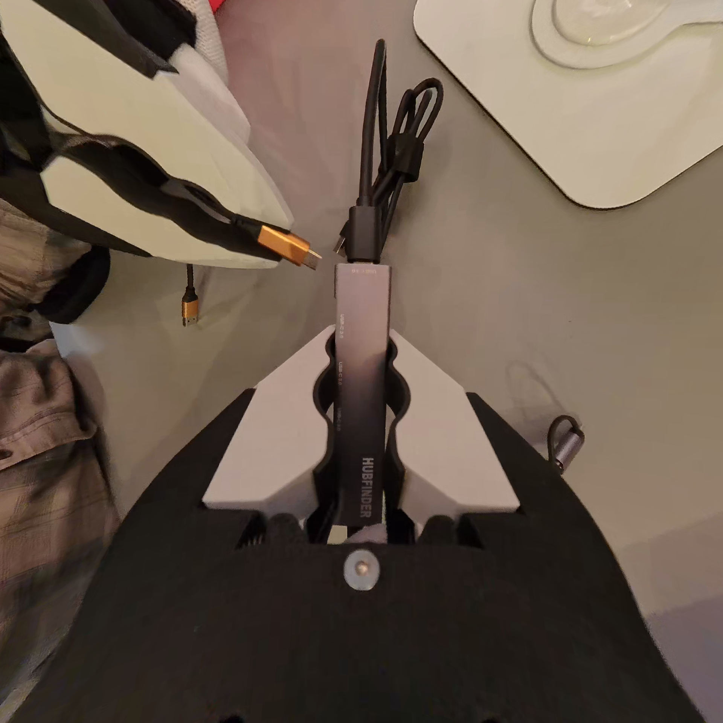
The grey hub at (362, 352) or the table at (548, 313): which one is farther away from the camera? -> the table
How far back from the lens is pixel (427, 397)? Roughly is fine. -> 9 cm
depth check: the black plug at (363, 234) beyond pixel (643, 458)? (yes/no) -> no
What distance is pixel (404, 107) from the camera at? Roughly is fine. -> 20 cm
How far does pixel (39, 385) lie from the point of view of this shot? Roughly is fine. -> 31 cm
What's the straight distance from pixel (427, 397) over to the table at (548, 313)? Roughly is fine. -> 15 cm
